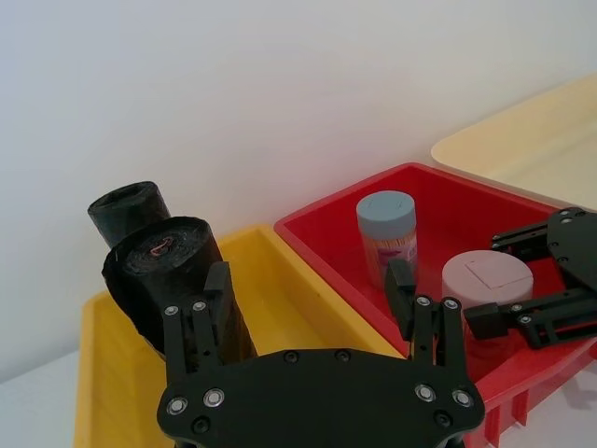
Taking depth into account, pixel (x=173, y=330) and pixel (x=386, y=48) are 0.380 meters apart.
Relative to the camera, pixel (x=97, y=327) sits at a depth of 0.303 meters.
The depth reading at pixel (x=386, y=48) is 0.401 meters.
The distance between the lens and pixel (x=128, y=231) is 0.244 meters.
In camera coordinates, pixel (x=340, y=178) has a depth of 0.437 meters.
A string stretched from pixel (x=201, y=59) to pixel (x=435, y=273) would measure 0.295 meters.
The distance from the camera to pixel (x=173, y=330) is 0.139 meters.
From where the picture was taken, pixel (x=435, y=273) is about 0.353 meters away.
